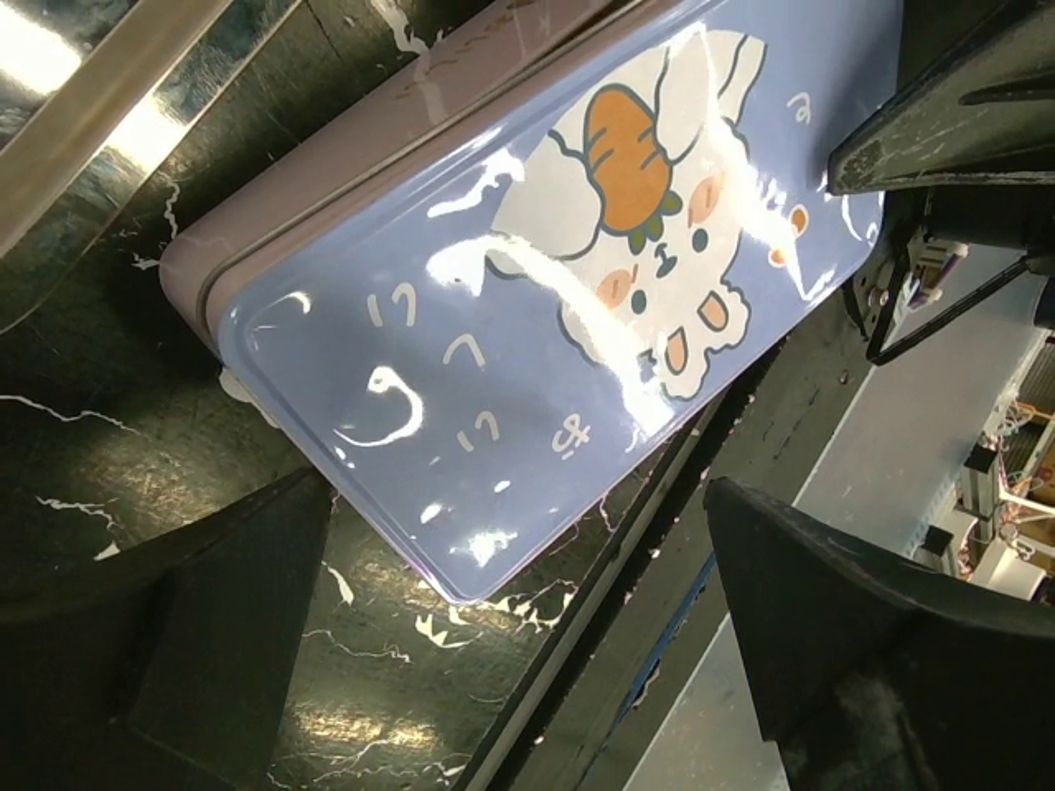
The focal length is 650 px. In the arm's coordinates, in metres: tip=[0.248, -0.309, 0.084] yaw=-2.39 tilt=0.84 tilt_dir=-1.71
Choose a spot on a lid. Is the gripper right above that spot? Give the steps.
Lid: at (488, 341)
Spot straight below the gripper: (480, 460)
Gap right in the picture ≈ 0.000 m
Gap up in the picture ≈ 0.033 m
Picture right, in the arm's axes = (cos(yaw), sin(yaw)) = (cos(-2.39), sin(-2.39)) = (-0.731, -0.683)
Picture up, in the arm's axes = (-sin(yaw), cos(yaw)) = (0.683, -0.731)
Move = gap right · picture right + gap up · picture up = 0.000 · (-0.731, -0.683) + 0.033 · (0.683, -0.731) = (0.023, -0.024) m
Target = tip + move = (0.248, -0.309) + (0.023, -0.024) = (0.271, -0.333) m
Length of the move = √(0.023² + (-0.024)²) = 0.033 m
Lined up (within 0.02 m)? 0.033 ≥ 0.02, so no
